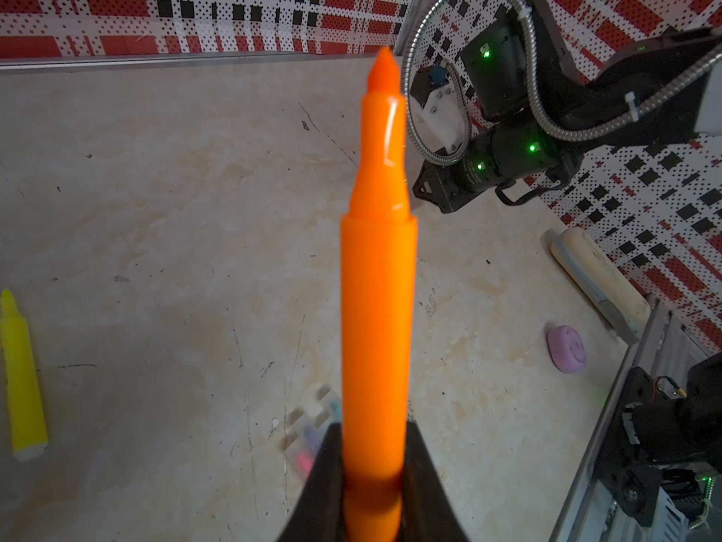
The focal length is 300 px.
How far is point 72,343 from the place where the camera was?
246 millimetres

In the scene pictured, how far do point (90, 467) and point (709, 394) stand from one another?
1.798 ft

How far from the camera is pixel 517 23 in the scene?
0.231 metres

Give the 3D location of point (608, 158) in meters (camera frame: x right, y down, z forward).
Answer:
(0.456, -0.194, 0.544)

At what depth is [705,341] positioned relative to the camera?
1.774ft

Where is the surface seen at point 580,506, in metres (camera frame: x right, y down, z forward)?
(0.236, 0.236, 0.321)

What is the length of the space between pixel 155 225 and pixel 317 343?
19.9 cm

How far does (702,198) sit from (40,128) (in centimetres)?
90.0

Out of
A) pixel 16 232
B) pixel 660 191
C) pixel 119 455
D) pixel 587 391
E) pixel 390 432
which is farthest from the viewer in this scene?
pixel 660 191

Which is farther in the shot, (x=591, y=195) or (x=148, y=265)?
(x=591, y=195)

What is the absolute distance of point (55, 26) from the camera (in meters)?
0.386

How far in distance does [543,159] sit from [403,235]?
0.878 feet

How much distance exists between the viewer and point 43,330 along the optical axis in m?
0.244

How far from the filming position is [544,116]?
23.9cm

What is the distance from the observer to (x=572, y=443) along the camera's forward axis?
1.154 ft

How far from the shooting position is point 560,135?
0.237 metres

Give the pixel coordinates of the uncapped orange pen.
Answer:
(377, 306)

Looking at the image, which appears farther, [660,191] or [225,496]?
[660,191]
